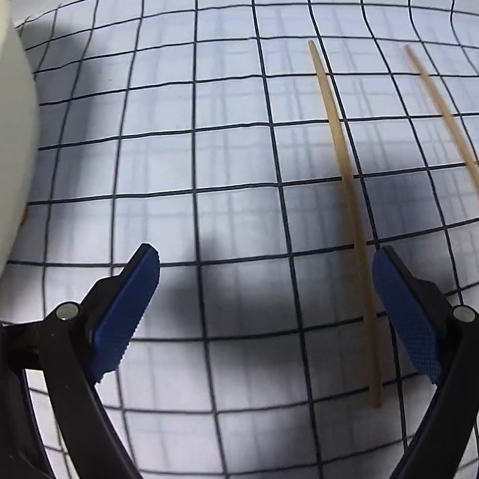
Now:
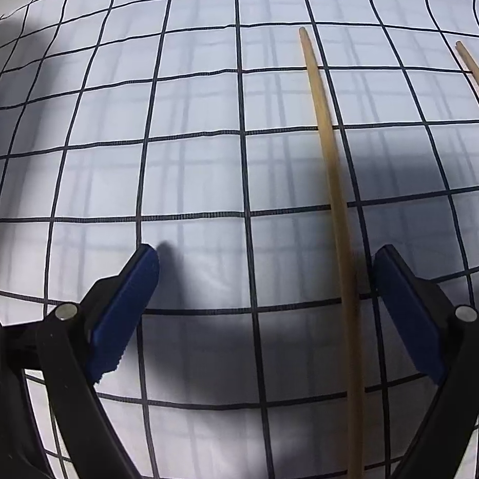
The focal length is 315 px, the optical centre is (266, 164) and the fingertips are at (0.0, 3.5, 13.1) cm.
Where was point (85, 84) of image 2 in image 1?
[130, 84]
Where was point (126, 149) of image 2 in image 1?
[177, 137]
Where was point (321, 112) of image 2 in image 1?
[330, 109]
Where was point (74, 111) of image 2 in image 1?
[123, 107]
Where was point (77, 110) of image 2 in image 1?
[126, 106]
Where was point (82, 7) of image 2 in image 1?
[113, 15]
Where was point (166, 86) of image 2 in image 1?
[204, 87]
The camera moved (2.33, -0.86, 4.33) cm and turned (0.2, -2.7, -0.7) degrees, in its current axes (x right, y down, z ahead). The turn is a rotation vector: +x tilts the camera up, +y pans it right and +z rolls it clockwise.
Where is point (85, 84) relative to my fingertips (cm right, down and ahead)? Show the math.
Same point in image 1: (130, 84)
Lens distortion: too large to triangulate
Depth by eye ≈ 16.1 cm
Right of the camera ≈ -10.7 cm
Down from the camera ≈ -4.7 cm
Offset = (right, down, depth) - fingertips = (-10.7, -4.7, 16.1) - (0.0, 3.5, 13.1) = (-10.7, -8.2, 3.0) cm
If I closed now, would that point be between the fingertips? no
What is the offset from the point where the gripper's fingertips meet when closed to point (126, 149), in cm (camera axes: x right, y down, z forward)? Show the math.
Same point in image 1: (177, 137)
Lens distortion: too large to triangulate
Depth by eye ≈ 14.1 cm
Right of the camera ≈ -6.7 cm
Down from the camera ≈ -0.7 cm
Offset = (right, down, depth) - fingertips = (-6.7, -0.7, 14.1) - (0.0, 3.5, 13.1) = (-6.7, -4.2, 1.0) cm
If I closed now, would that point be between the fingertips? no
